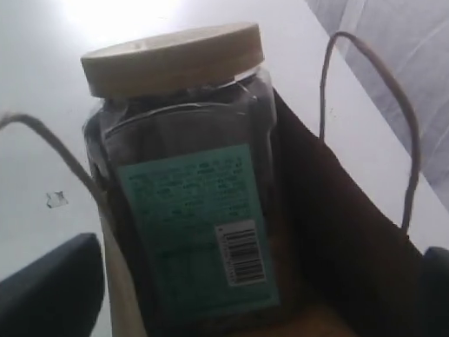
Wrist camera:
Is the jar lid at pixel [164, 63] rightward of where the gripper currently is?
No
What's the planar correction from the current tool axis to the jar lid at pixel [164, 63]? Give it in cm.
Left 4.2 centimeters; up 4.5 centimeters
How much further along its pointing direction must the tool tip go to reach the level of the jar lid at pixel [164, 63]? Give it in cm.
8.6 centimeters
